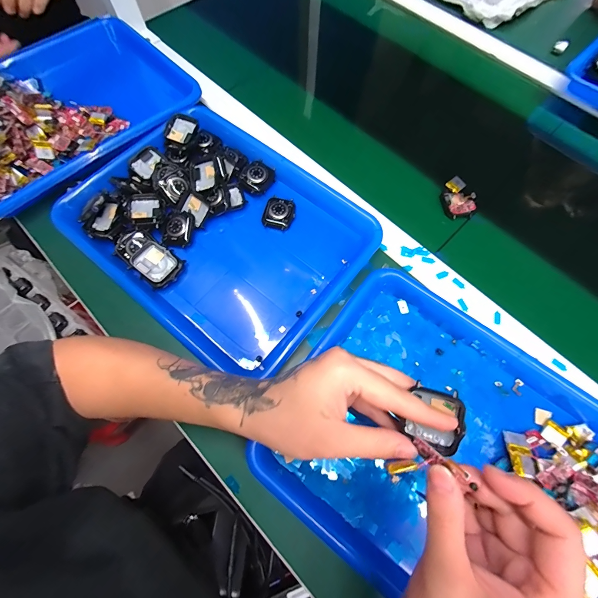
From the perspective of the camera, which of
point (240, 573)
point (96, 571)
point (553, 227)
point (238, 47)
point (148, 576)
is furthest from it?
point (553, 227)

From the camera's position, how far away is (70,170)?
372 mm

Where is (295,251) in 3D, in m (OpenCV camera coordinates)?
(-0.004, -0.060, 0.369)

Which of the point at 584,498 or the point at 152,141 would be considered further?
the point at 152,141

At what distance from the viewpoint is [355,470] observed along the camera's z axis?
0.939 ft

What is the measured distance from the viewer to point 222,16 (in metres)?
0.61

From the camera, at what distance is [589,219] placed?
74.1cm

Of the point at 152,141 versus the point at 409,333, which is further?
the point at 152,141

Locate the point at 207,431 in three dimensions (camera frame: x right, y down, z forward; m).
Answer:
(-0.088, 0.128, 0.295)

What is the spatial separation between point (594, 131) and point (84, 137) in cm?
77.6

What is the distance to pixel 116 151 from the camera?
0.38 meters

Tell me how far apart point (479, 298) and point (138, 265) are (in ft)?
1.30

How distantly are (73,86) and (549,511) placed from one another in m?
0.75

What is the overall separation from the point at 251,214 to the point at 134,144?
0.594 ft

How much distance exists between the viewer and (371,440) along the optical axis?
20.0 centimetres

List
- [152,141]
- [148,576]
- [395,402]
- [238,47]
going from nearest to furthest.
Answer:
[395,402] < [148,576] < [152,141] < [238,47]

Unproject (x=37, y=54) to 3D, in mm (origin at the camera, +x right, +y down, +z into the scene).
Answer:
(-389, -366, 441)

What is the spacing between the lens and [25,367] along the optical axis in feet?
0.83

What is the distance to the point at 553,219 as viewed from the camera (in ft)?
2.59

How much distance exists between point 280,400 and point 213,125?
14.71 inches

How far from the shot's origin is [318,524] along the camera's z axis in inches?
11.17

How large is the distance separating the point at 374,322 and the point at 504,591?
0.22 meters

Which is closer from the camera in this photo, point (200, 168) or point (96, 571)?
point (96, 571)
